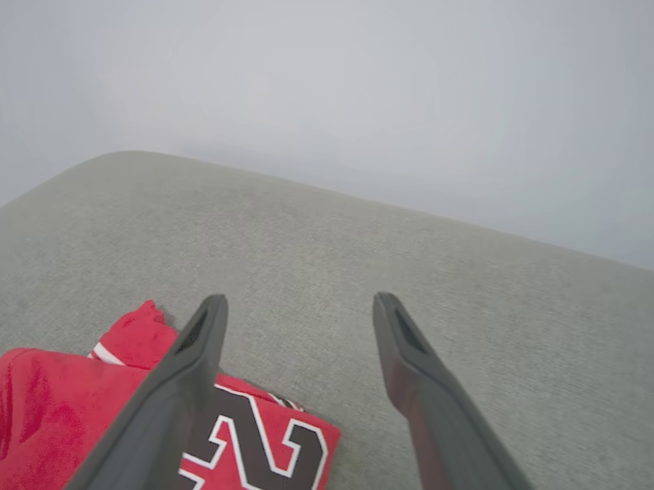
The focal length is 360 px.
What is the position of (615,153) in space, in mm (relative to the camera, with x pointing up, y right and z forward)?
(98, 309, 404)

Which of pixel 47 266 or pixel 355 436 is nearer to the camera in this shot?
pixel 355 436

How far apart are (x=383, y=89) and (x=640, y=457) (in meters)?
0.408

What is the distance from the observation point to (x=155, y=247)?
348 millimetres

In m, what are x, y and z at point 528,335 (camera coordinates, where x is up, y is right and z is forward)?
(-0.065, 0.144, 0.270)

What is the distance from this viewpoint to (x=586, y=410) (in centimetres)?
23.0

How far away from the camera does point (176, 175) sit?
0.463m

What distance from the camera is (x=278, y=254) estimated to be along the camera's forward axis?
0.334 metres

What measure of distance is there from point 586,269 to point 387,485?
0.830 ft

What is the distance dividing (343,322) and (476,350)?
0.306 feet

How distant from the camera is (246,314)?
0.924ft

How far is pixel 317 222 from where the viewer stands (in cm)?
37.2

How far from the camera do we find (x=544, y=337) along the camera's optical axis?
10.60 inches

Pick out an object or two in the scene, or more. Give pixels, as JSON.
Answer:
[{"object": "garment", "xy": [60, 418]}]

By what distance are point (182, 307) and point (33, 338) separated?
0.132 meters

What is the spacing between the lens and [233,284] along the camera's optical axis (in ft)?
1.000

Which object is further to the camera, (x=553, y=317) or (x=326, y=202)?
(x=326, y=202)
